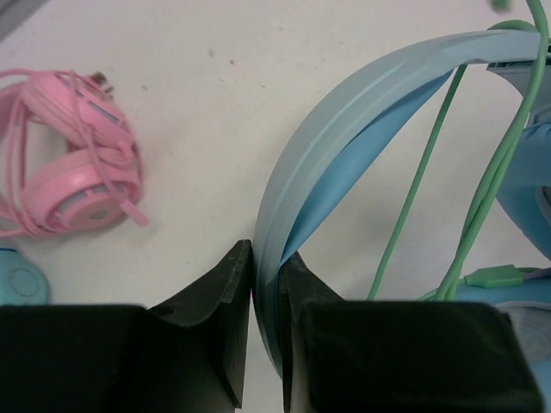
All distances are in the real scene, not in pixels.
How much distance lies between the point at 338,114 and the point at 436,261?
336 millimetres

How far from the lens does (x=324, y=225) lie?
1.278 ft

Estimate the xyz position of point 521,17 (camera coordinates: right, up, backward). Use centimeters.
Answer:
(28.9, 23.0, -39.6)

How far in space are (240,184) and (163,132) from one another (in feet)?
0.363

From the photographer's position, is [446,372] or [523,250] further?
[523,250]

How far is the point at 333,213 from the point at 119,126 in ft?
0.809

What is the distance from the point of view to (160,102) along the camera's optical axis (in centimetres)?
39.5

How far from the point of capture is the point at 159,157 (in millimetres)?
393

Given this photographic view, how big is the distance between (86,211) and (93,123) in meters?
0.082

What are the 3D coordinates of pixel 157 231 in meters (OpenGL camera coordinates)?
(-0.139, -0.023, -0.391)

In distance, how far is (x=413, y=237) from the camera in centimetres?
38.9

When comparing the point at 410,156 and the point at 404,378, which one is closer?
the point at 404,378

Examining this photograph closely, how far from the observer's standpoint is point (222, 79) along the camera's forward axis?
0.396 metres

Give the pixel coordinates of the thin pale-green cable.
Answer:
(422, 172)

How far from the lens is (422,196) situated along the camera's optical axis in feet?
1.281

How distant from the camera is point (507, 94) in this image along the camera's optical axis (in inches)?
15.49

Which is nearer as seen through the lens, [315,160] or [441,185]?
[315,160]

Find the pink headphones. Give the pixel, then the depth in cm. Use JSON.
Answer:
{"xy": [77, 172], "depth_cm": 29.6}

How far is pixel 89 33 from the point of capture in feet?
1.305
